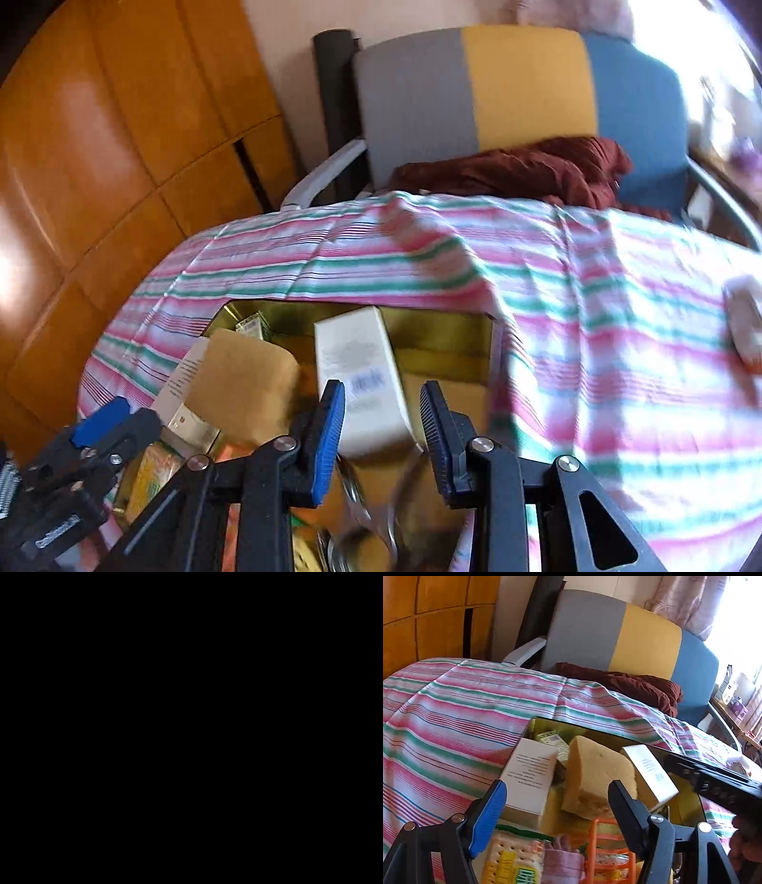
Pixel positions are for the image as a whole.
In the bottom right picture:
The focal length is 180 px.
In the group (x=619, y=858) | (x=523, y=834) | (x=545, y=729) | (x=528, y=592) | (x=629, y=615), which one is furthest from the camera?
(x=528, y=592)

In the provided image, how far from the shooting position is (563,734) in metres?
0.27

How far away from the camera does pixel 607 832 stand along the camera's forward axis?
7.63 inches

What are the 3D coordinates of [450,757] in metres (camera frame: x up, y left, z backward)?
(-0.041, 0.178, -0.217)

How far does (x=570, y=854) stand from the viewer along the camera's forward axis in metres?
0.13

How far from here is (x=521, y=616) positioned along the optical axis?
1.08m

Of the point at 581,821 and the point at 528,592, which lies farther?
the point at 528,592

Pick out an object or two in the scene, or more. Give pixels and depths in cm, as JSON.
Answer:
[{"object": "striped bed", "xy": [443, 719], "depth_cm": 26.6}, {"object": "orange rack", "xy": [607, 854], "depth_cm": 16.1}, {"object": "sponge", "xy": [597, 778], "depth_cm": 17.3}, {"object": "container", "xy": [689, 804], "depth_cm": 22.7}]

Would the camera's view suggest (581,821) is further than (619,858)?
Yes

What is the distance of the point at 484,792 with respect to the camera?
198 millimetres

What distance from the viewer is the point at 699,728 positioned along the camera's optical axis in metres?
1.39

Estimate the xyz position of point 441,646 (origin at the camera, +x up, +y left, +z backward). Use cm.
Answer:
(43.7, 65.6, -66.5)

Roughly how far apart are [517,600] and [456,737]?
4.012 ft

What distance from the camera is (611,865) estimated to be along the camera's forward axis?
147 millimetres

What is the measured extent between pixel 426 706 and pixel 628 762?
1.248 ft

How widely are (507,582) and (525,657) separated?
848mm

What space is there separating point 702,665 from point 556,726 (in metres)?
1.13

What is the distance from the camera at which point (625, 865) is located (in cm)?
14.6
